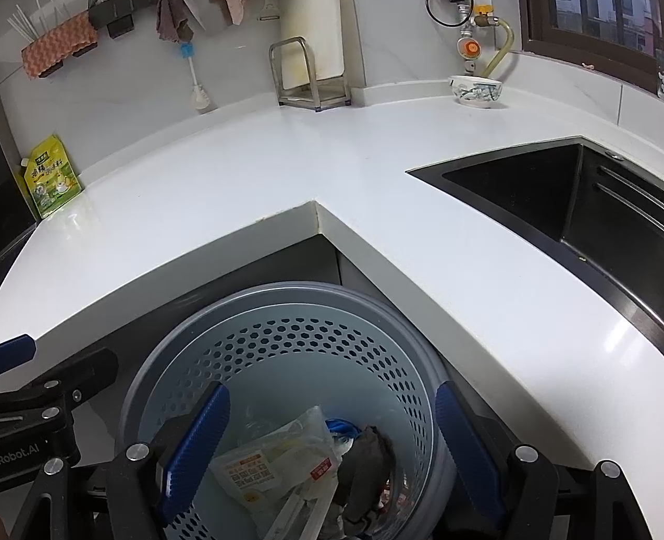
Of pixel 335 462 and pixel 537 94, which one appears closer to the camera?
pixel 335 462

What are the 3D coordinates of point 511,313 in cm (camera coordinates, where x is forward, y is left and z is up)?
(15.3, -9.7, -2.1)

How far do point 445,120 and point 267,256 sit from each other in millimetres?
375

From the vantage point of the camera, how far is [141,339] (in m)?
0.269

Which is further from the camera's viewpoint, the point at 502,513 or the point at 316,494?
the point at 316,494

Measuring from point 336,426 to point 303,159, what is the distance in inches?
14.01

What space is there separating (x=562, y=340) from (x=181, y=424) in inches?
6.88

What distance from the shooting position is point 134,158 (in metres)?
0.641

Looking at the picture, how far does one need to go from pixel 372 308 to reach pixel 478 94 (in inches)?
20.75

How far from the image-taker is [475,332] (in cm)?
14.7

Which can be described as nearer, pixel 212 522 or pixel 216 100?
pixel 212 522

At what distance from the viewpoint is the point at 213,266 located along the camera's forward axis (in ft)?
0.868

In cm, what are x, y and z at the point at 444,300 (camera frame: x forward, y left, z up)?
(16.7, -6.1, -1.6)

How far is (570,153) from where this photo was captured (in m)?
0.390

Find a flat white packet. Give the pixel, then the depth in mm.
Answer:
(300, 520), 264 mm

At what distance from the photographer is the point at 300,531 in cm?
24.6

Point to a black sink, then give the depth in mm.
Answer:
(591, 210), 416 mm

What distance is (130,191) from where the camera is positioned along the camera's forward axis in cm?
43.4

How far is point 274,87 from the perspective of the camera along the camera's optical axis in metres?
0.727
